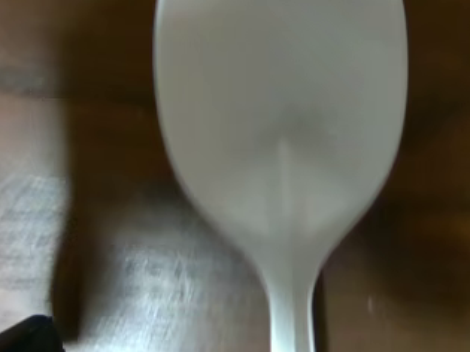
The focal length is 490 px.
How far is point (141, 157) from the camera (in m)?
0.09
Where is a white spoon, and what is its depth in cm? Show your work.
Pixel: (284, 45)
Edge pixels: (179, 178), (384, 178)
Apparent size = 384 - 179 = 205 px
Physical size ≈ 3.5 cm
Depth = focal length · physical size / apparent size = 490 · 3.5 / 205 = 8.4 cm
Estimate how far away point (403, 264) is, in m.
0.10
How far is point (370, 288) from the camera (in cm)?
9.8
